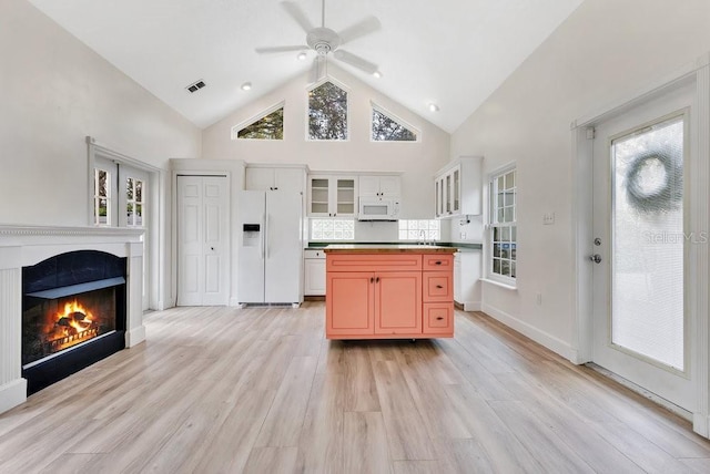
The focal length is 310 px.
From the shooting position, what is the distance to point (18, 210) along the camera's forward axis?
93.3 inches

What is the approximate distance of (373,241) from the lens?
568cm

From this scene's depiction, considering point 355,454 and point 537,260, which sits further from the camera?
point 537,260

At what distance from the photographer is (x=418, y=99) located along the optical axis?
5.11 metres

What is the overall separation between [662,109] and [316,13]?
356 centimetres

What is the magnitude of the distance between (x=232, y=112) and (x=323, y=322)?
4100mm

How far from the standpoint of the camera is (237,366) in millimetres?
2486

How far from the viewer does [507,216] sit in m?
3.79

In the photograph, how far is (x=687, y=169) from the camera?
177 centimetres

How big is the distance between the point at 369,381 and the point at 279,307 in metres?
2.73

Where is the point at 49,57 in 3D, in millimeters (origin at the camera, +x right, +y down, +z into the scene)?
(-2607, -1538, 2637)

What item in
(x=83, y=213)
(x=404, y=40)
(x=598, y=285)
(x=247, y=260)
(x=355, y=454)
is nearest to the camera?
(x=355, y=454)

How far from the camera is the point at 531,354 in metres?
2.71

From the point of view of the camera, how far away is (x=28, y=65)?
8.05 feet

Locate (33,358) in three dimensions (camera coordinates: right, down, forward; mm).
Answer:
(-2149, 813, 2068)

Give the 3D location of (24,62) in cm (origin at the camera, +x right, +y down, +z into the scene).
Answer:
(-259, -137, 243)

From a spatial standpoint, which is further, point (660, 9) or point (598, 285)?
point (598, 285)

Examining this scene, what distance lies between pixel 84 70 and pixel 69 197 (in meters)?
1.28

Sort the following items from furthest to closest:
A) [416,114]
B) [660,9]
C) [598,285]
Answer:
[416,114]
[598,285]
[660,9]

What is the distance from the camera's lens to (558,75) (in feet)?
8.93

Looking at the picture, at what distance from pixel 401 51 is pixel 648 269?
3.62 m

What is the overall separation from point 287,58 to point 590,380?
207 inches

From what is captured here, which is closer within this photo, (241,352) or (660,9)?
(660,9)
